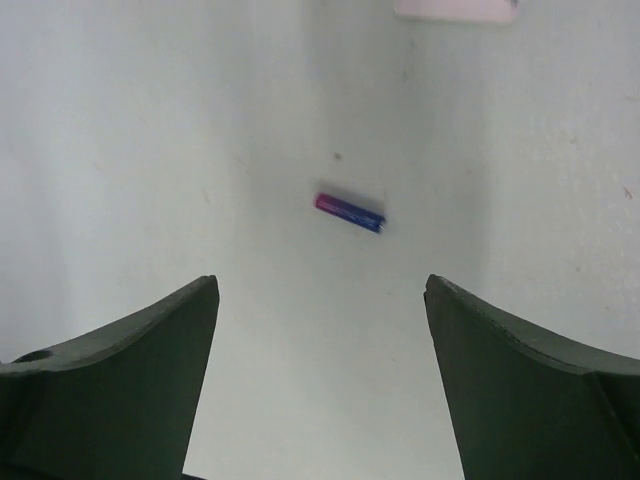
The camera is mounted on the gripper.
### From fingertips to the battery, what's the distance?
86 millimeters

